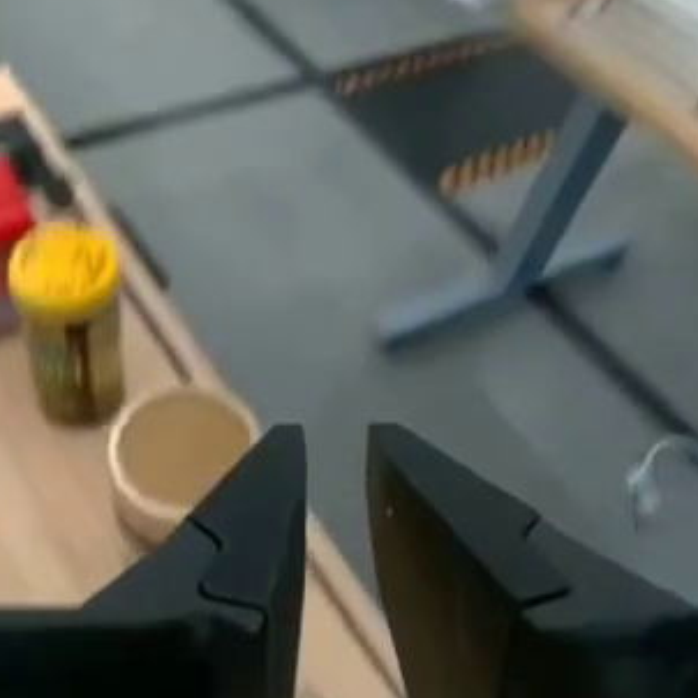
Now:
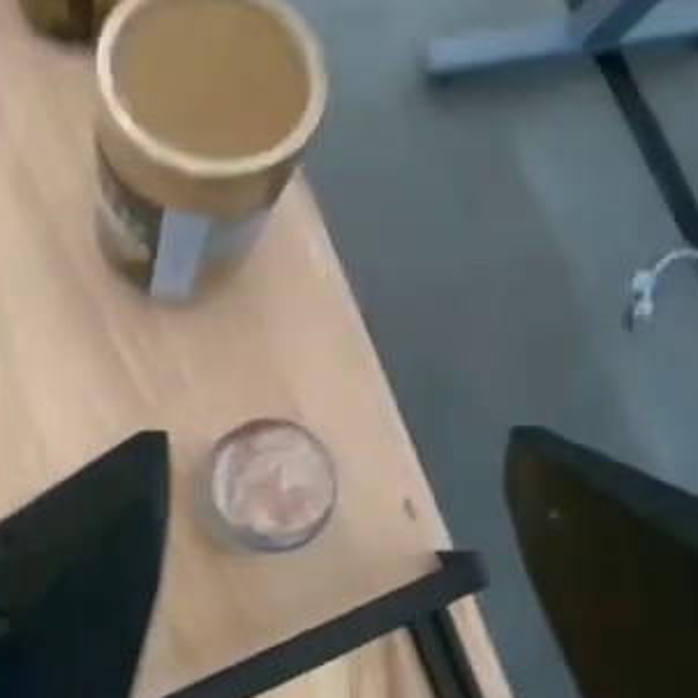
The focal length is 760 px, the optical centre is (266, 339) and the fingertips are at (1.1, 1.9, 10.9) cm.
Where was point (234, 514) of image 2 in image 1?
out of view
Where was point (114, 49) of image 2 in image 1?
[118, 445]
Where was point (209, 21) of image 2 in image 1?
[178, 415]
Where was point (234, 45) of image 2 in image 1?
[197, 427]
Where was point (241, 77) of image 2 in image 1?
[207, 443]
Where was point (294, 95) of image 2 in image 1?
[246, 447]
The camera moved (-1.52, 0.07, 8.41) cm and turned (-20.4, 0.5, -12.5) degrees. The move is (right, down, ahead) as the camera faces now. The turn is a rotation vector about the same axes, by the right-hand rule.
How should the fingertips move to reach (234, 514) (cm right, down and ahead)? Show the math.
In image 1: out of view, so can't triangulate
Estimated depth: about 22.7 cm
Right of the camera = (x - centre x) * depth / focal length = (234 - 266) * 22.7 / 760 = -1.0 cm
Down from the camera = (y - centre y) * depth / focal length = (514 - 339) * 22.7 / 760 = 5.2 cm
Offset = (right, down, depth) - fingertips = (-1.0, 5.2, 22.7) - (1.1, 1.9, 10.9) = (-2.1, 3.3, 11.8) cm
Would closing now pinch that exact spot? no
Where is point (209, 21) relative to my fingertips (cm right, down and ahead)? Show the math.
In image 1: (178, 415)
Lens distortion: small
With the camera's turn undone = (178, 415) rotated by (20.4, -0.5, 12.5) degrees = (184, 119)
Disparity in y = 119 - 21 = 98 px
Pixels from centre = 119 - 339 = -220 px
Depth = (focal length * move down - pixels from centre * move ahead) / disparity = (760 * 0.07 - (-220) * 8.41) / 98 = (53.2 - (-1850.2)) / 98 = 1903.4 / 98 = 19.4 cm
Right of the camera = (x - centre x) * depth / focal length = (209 - 266) * 19.4 / 760 = -1.5 cm
Down from the camera = (y - centre y) * depth / focal length = (21 - 339) * 19.4 / 760 = -8.1 cm
Offset = (right, down, depth) - fingertips = (-1.5, -8.1, 19.4) - (1.1, 1.9, 10.9) = (-2.6, -10.0, 8.5) cm
Would closing now pinch that exact spot? no
